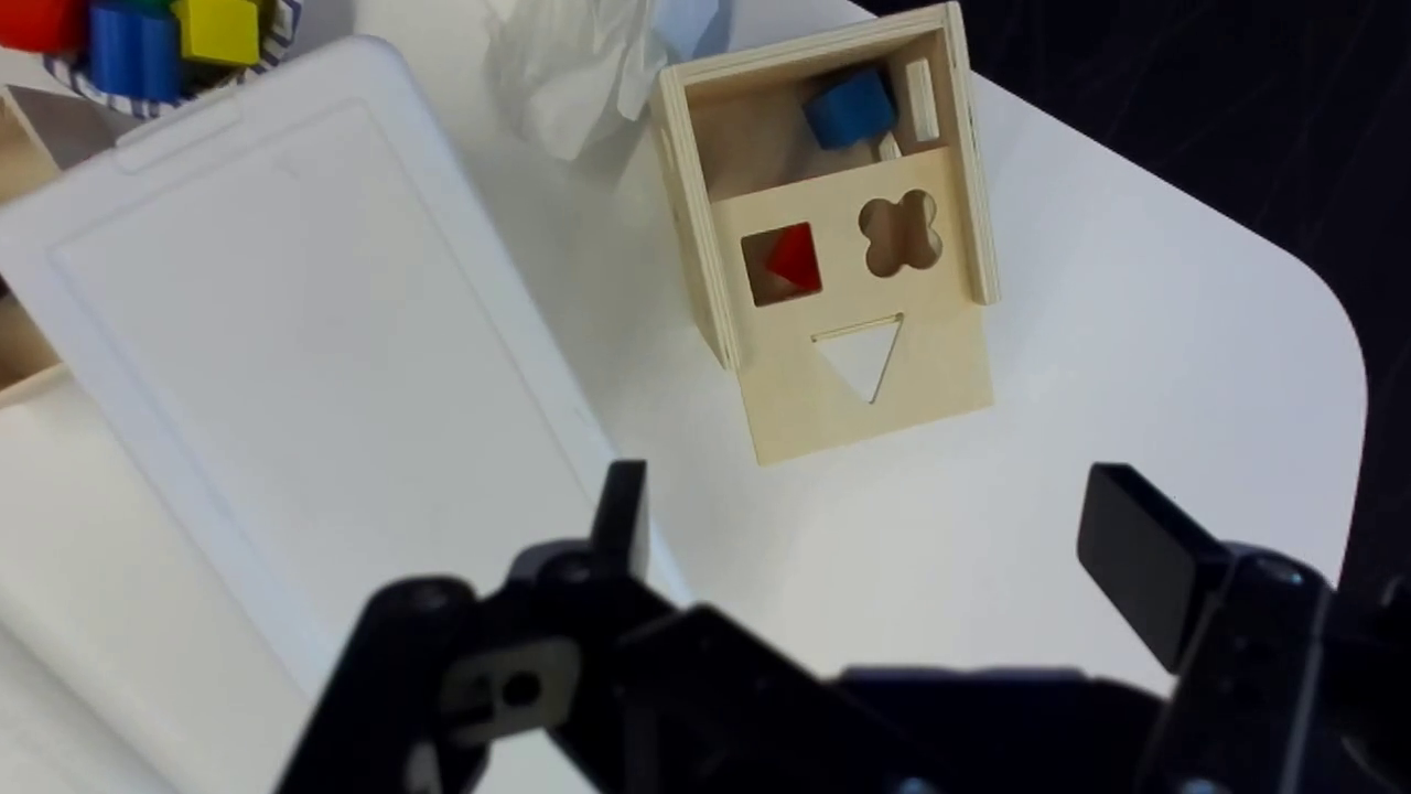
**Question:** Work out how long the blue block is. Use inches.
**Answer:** approx. 2 inches

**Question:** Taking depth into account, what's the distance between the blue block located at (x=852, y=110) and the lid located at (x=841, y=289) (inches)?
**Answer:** approx. 4 inches

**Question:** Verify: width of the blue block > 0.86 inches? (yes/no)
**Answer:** yes

